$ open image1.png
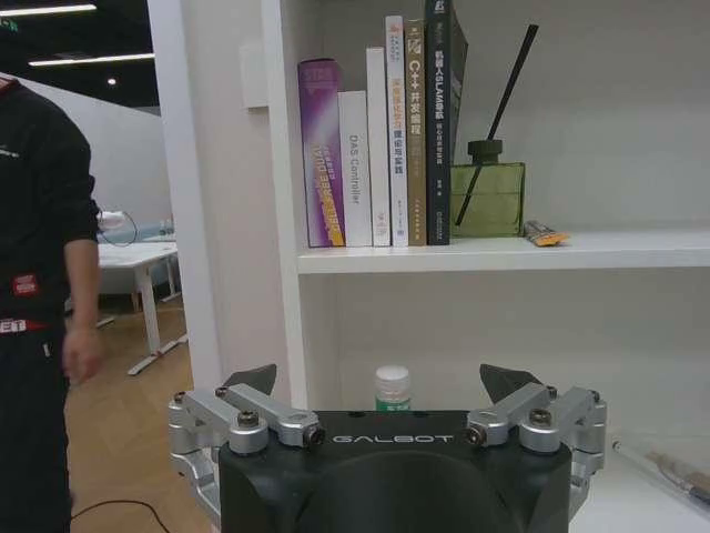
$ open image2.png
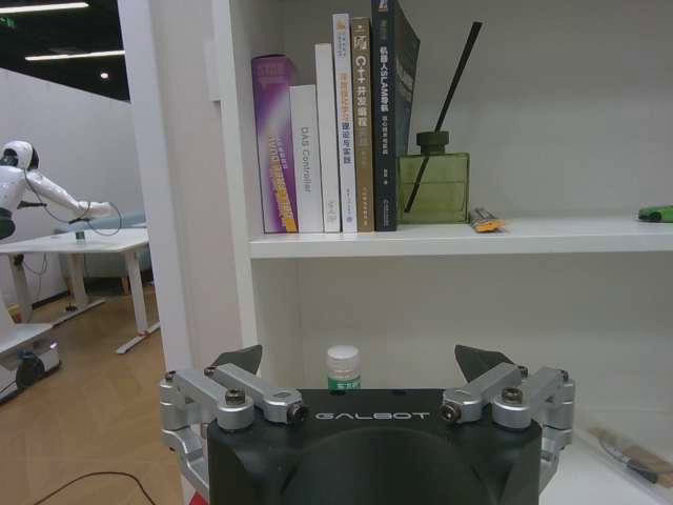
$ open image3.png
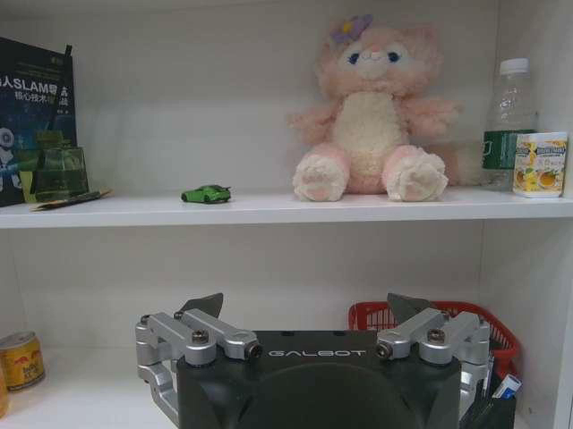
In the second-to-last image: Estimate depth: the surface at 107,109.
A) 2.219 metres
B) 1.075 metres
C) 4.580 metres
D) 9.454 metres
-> C
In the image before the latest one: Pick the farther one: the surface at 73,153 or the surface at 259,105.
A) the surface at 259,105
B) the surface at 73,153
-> B
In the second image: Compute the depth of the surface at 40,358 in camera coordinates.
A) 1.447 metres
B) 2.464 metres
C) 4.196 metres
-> B
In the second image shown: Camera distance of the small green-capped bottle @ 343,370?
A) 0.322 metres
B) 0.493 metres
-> B
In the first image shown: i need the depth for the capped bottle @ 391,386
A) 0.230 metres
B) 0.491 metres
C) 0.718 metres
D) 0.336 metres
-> B
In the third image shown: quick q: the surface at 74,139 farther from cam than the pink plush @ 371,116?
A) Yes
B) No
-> A
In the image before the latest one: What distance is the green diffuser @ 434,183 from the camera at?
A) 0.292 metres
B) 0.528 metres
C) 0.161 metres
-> B
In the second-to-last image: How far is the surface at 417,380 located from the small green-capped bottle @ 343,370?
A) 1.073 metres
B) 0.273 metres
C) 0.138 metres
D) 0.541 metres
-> B
